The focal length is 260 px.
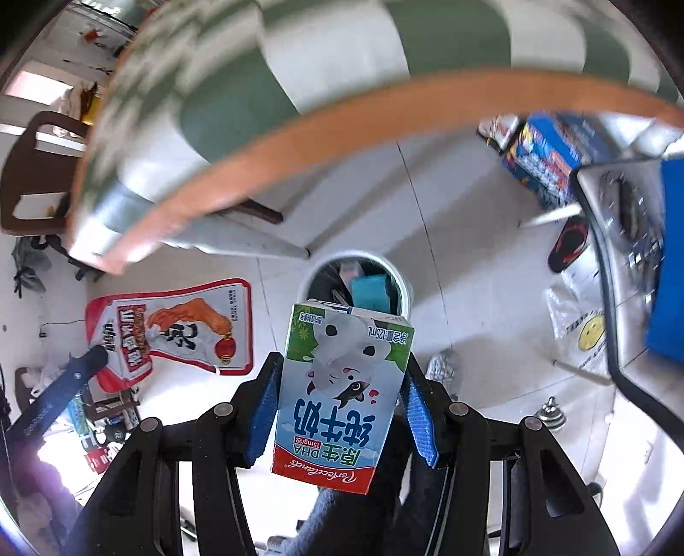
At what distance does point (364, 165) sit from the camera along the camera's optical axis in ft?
2.700

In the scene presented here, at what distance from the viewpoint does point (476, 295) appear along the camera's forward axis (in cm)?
72.7

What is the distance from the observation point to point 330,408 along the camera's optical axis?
0.101 m

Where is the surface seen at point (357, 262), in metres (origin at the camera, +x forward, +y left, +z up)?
(0.627, -0.044, 0.065)

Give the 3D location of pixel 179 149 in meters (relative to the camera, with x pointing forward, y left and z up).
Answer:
(0.152, 0.122, 0.107)

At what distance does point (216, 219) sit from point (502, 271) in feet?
2.546

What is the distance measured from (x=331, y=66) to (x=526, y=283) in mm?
823

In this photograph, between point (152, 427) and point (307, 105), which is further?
point (307, 105)

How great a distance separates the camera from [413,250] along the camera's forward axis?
78.3 cm

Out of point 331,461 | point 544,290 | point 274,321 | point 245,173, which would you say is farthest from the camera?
point 274,321

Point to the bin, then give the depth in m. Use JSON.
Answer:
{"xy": [399, 282], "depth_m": 0.535}

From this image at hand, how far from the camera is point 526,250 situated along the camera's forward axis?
0.674 metres

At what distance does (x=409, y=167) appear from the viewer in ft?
2.557

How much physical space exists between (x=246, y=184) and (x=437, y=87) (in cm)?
16.6

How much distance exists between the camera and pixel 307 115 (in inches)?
5.86

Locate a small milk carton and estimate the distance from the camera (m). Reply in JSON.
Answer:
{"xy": [342, 393], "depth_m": 0.101}

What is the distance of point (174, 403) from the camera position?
3.697 ft

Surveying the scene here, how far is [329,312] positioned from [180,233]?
34.8cm

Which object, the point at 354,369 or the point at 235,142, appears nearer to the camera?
the point at 354,369
